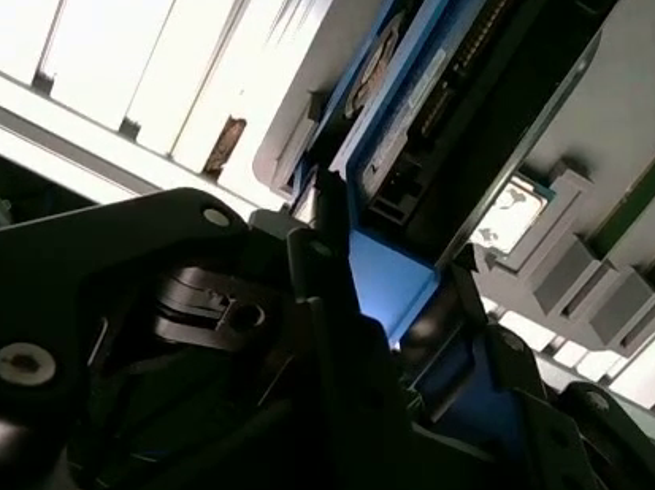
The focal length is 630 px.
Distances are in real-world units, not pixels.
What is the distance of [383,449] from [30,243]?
53 millimetres

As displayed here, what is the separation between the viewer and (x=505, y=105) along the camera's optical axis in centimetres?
12.6

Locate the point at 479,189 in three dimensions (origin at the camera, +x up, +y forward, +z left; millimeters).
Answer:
(11, 128, -31)

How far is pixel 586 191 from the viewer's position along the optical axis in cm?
27.2

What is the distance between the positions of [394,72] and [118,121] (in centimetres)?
17.1

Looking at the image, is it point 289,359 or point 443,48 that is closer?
point 289,359

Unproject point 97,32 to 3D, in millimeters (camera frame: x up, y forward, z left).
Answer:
(87, 265, 94)

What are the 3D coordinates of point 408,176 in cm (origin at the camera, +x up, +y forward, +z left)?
(1.4, 13.2, -1.7)

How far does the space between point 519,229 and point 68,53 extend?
0.207 metres

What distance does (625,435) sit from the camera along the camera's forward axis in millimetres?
107

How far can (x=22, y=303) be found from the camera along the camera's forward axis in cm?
7.4

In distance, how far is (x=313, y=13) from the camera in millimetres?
260

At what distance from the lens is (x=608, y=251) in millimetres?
286

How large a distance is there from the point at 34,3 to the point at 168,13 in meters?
0.054

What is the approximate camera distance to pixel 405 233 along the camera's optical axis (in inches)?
5.22

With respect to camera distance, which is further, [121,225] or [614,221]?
[614,221]

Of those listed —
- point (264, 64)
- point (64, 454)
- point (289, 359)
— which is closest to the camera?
point (64, 454)

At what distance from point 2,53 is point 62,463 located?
249 millimetres

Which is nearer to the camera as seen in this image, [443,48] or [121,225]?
[121,225]

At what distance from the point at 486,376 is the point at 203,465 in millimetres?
56

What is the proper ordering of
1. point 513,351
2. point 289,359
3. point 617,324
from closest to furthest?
point 289,359
point 513,351
point 617,324

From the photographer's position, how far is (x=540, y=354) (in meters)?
0.331

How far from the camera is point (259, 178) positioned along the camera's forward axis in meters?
0.284
